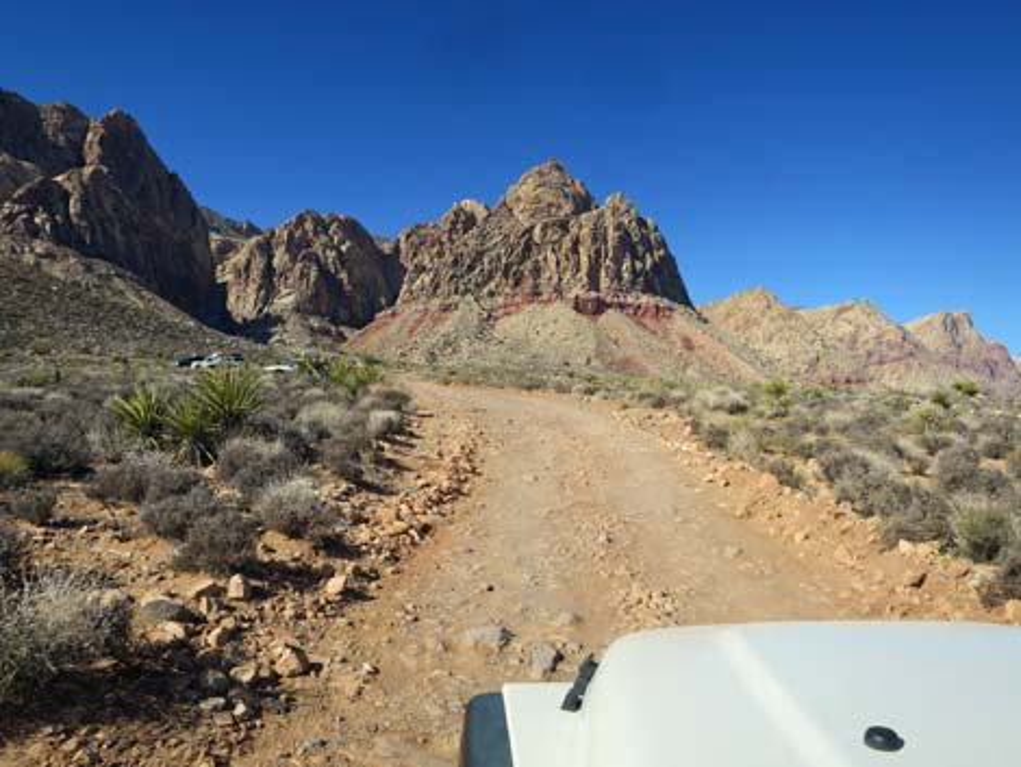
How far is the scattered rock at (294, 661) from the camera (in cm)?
451.2
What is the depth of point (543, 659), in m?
4.95
